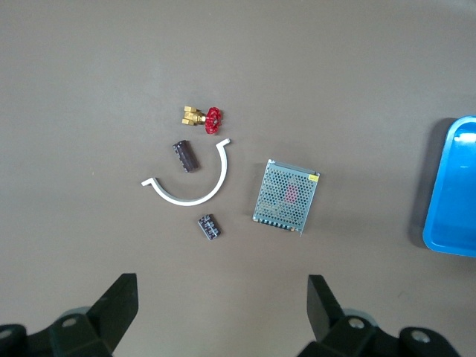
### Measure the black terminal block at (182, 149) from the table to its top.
1 in

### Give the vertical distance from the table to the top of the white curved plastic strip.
1 in

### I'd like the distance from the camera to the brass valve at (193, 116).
22 in

